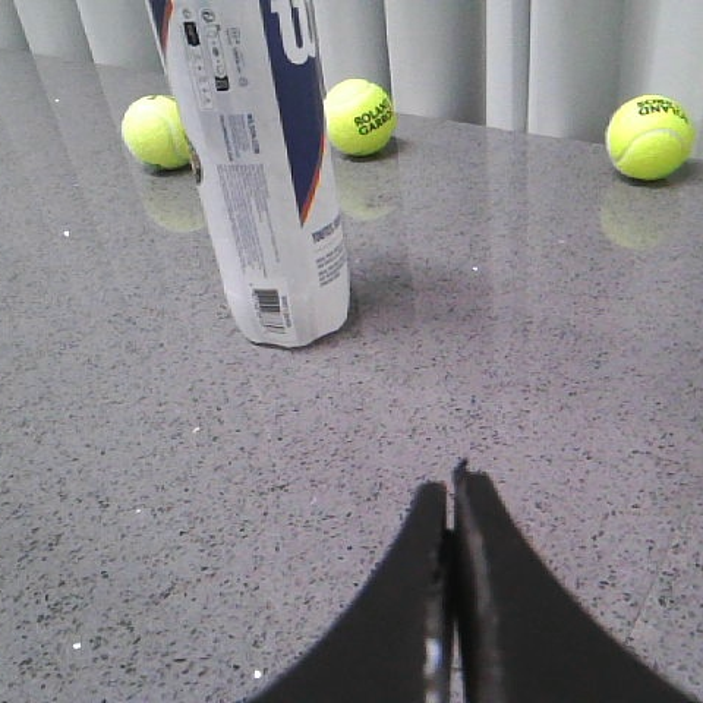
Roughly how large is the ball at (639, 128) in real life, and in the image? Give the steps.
Real size ≈ 6.6 cm
Opposite edges: (619, 108), (677, 166)
Size in the image = √((677 − 619)² + (166 − 108)²) = 82 px
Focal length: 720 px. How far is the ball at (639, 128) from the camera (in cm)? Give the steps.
Distance = focal length × real size / size in the image = 720 × 6.6 / 82 = 58.0 cm
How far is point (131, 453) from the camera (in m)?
0.361
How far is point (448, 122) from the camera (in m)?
0.758
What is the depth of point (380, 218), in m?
0.575
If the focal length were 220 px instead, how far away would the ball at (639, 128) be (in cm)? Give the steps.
Distance = focal length × real size / size in the image = 220 × 6.6 / 82 = 17.7 cm
